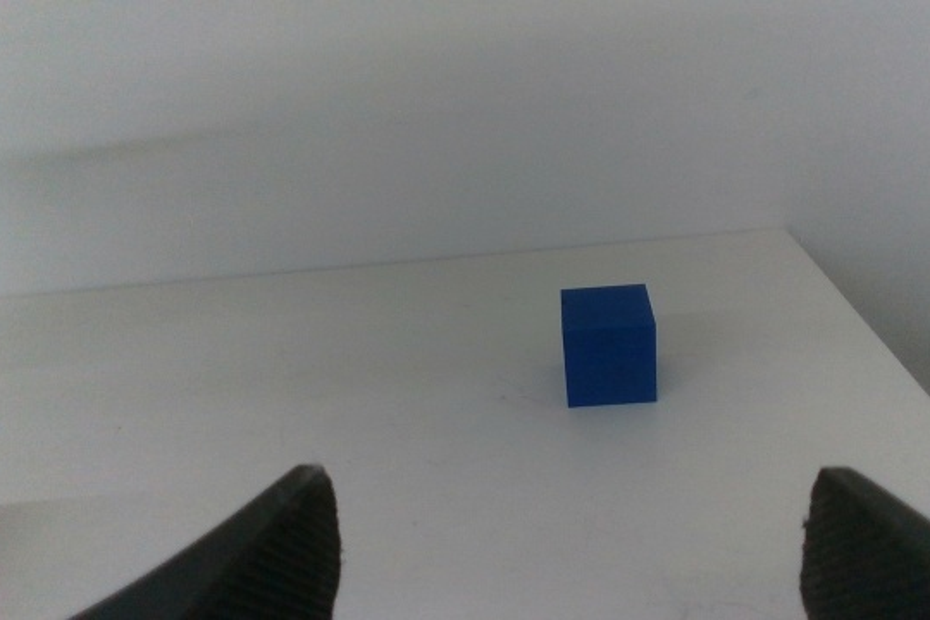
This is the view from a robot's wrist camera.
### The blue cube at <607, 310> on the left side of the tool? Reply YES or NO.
NO

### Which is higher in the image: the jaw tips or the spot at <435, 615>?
the jaw tips

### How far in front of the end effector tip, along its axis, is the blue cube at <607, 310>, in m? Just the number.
0.316

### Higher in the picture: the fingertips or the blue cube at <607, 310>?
the blue cube at <607, 310>

